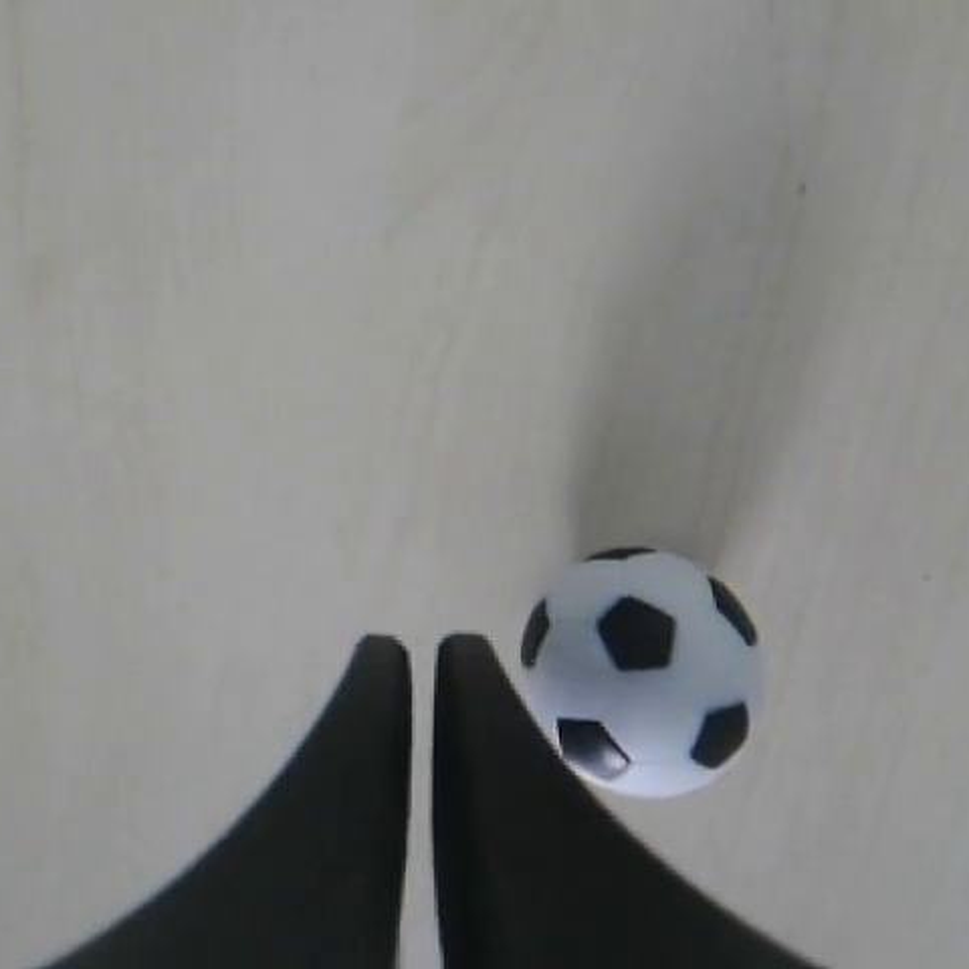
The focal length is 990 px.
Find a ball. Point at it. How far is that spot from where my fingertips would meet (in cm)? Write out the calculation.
Where the fingertips would meet: at (425, 706), depth ≈ 12.0 cm
Ball: at (642, 661), depth ≈ 13.6 cm
Ahead = object depth − fingertip depth = 13.6 − 12.0 = 1.6 cm
Right of the fingertips ≈ 3.0 cm
Down from the fingertips ≈ -0.2 cm
Total distance = √(ahead² + right² + down²) = √(1.6² + 3.0² + (-0.2)²) = 3.4 cm
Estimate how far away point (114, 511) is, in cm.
17.0
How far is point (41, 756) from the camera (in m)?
0.18
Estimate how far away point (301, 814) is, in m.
0.08
